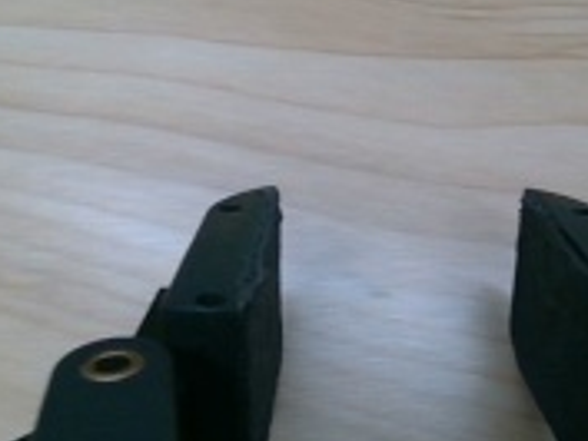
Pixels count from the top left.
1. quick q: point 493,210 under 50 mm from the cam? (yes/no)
No
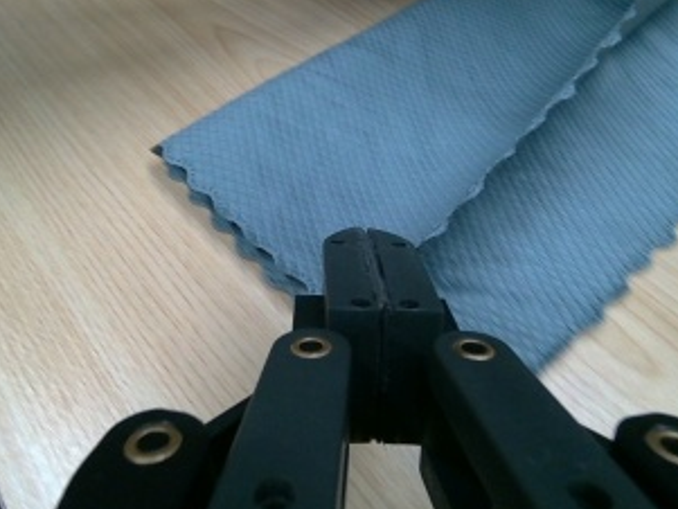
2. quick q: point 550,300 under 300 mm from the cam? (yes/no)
Yes
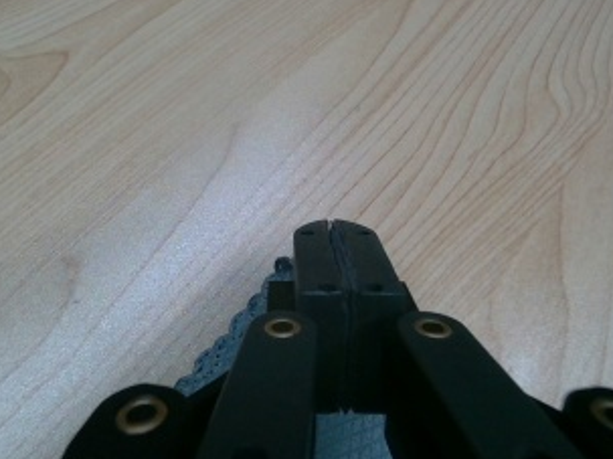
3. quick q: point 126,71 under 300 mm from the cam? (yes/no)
Yes
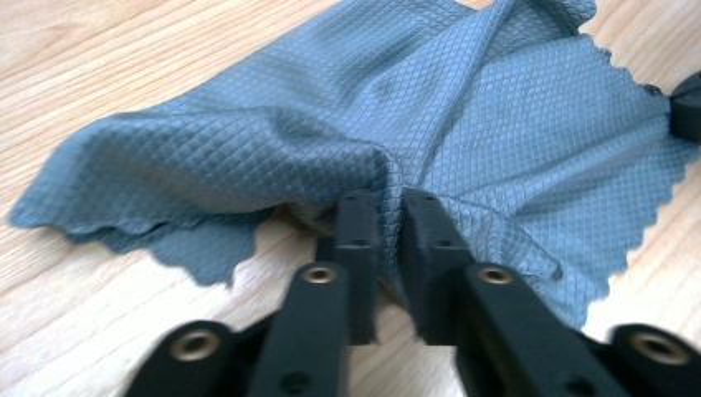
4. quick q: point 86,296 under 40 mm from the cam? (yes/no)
No
